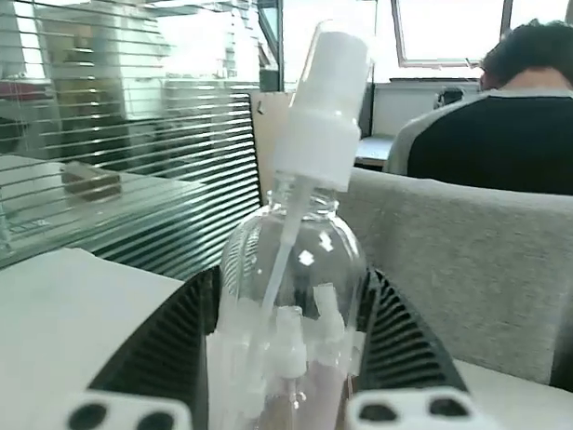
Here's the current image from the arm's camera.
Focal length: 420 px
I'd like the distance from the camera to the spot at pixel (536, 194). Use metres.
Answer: 0.390 m
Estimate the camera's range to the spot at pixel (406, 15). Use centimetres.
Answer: 241.1 cm
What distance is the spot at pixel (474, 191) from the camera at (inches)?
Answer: 16.1 in
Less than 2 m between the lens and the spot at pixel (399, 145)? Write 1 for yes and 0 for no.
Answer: 1
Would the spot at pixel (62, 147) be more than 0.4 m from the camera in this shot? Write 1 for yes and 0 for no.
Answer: 1
